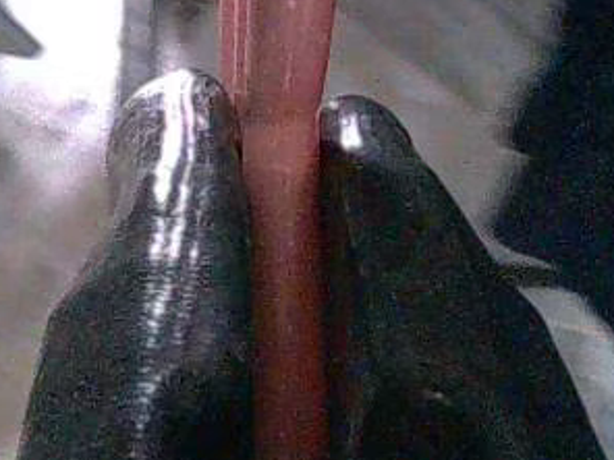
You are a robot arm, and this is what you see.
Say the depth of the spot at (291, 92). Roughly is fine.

Depth: 8 centimeters.

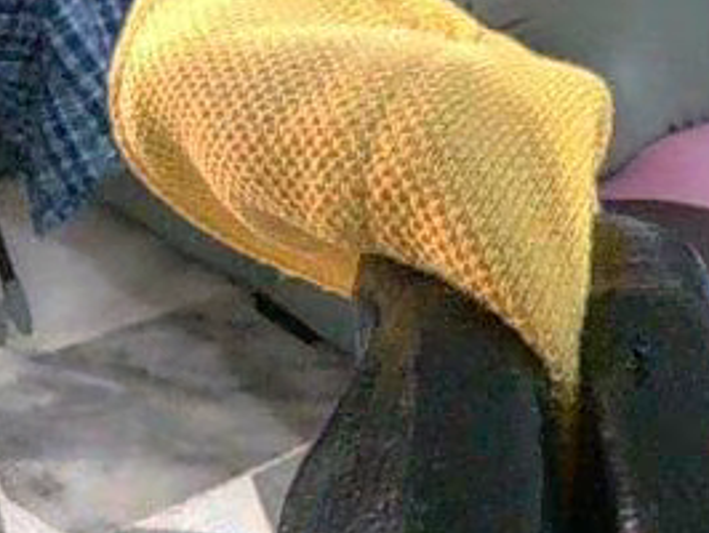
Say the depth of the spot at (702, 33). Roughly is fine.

Depth: 98 centimeters.

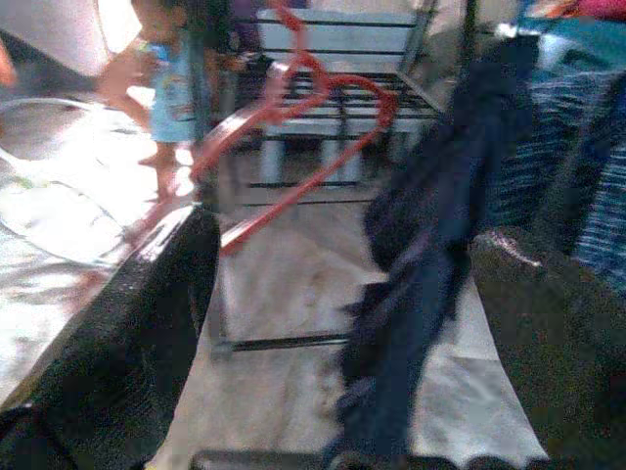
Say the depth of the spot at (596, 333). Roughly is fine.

Depth: 6 centimeters.

